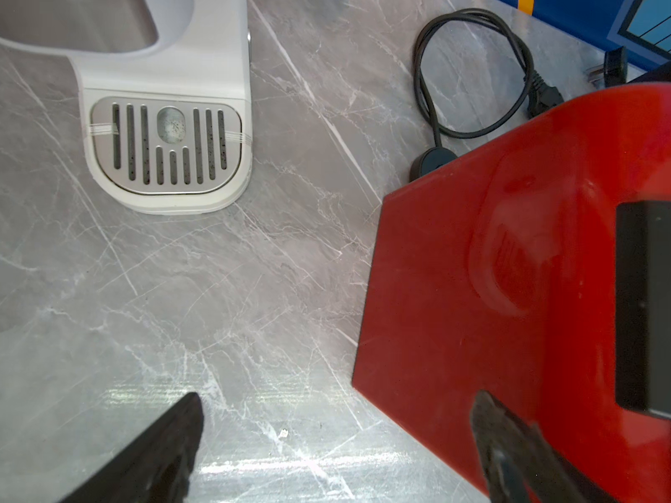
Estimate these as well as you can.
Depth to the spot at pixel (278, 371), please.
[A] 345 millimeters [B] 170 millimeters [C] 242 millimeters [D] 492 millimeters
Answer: C
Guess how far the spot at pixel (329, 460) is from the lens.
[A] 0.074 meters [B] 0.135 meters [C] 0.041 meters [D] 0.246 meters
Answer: D
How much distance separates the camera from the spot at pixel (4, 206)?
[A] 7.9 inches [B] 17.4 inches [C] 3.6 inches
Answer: A
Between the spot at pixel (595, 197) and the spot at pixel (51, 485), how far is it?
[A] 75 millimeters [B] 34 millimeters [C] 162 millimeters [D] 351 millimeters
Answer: D
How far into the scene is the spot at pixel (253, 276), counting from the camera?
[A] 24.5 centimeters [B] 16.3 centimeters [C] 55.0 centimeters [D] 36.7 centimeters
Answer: A
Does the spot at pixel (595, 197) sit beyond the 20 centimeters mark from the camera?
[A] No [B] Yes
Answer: A
